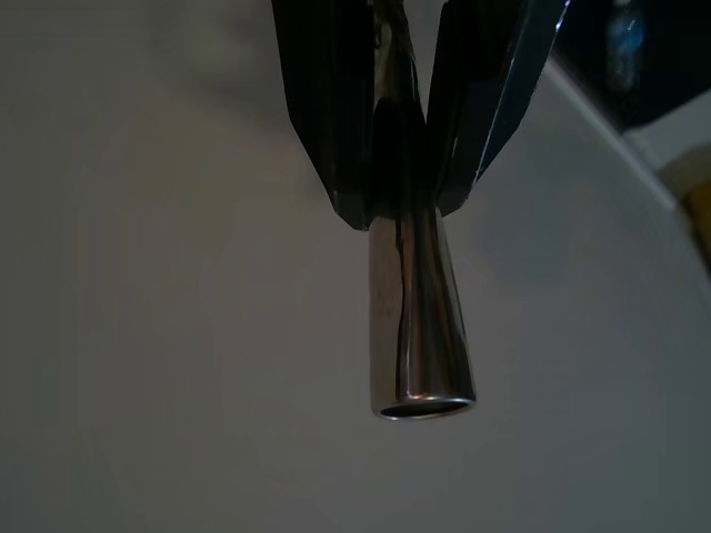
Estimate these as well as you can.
Measured from the camera, the metal broom pole near (421,332) is 72 millimeters away.
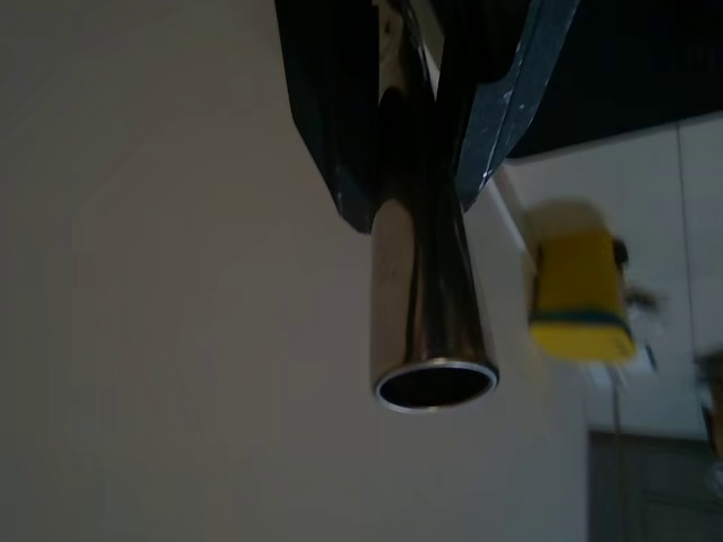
Measured from the camera, the spot at pixel (610,216) is 947 millimeters away.
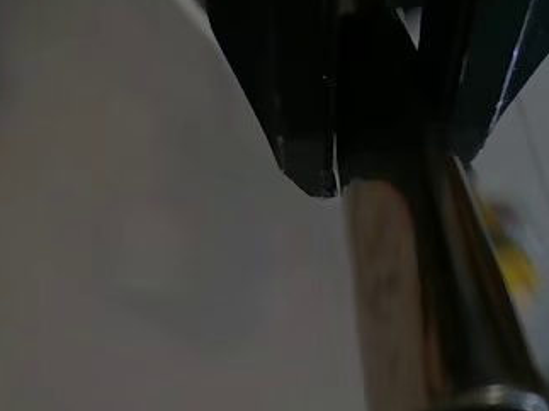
Measured from the camera, the spot at pixel (536,51) is 73 millimeters away.
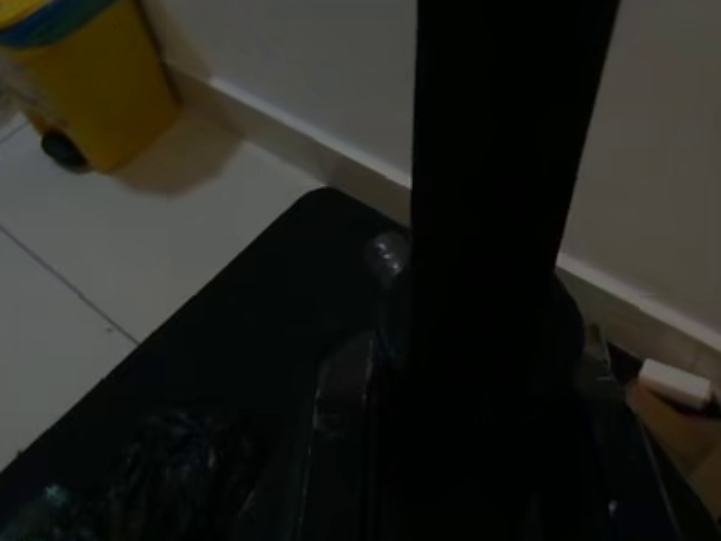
Measured from the camera, the spot at pixel (30,383) is 836 millimeters away.
